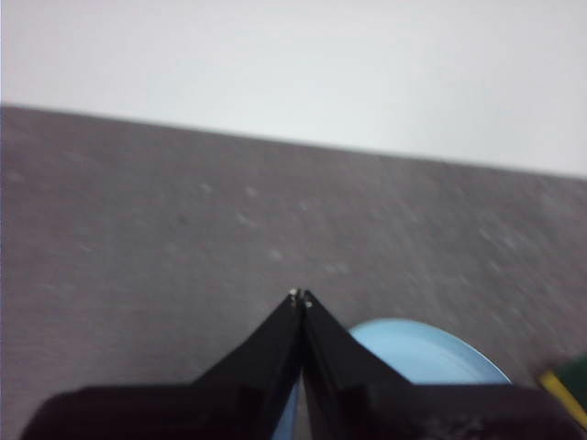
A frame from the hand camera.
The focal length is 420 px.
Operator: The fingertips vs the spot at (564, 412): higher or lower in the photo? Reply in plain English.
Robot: In the photo, the fingertips appear higher than the spot at (564, 412).
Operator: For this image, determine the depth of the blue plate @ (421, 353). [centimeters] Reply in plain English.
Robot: The camera is separated from the blue plate @ (421, 353) by 42.7 cm.
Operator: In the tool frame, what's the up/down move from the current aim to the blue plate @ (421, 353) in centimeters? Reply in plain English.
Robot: In the wrist view, the vertical jog that puts the tool tip in line with the blue plate @ (421, 353) is 20.5 cm down.
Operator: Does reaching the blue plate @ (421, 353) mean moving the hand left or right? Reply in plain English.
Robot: From the hand's current position, the blue plate @ (421, 353) is to the right.
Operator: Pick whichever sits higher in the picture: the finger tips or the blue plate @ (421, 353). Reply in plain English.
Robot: The finger tips are higher in the picture.
